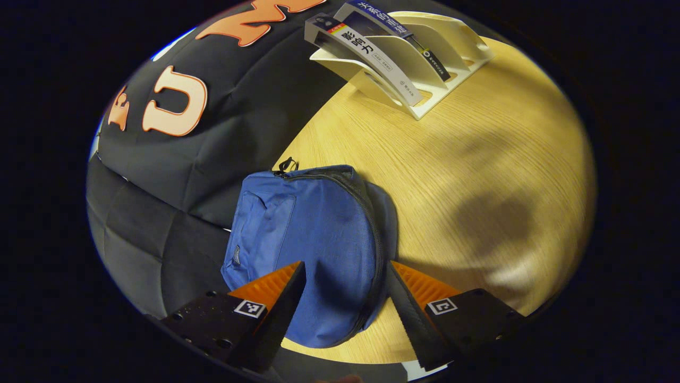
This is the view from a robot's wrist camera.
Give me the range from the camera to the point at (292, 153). 57.4 centimeters.
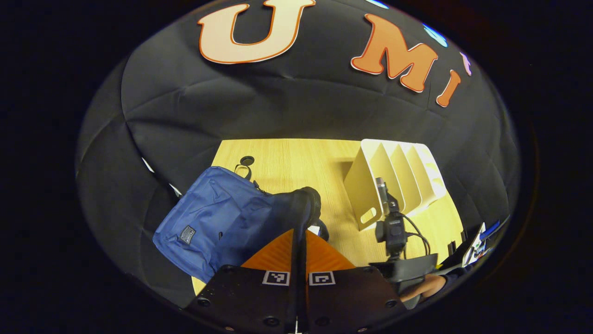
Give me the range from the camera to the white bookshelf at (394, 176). 35.8 centimeters.
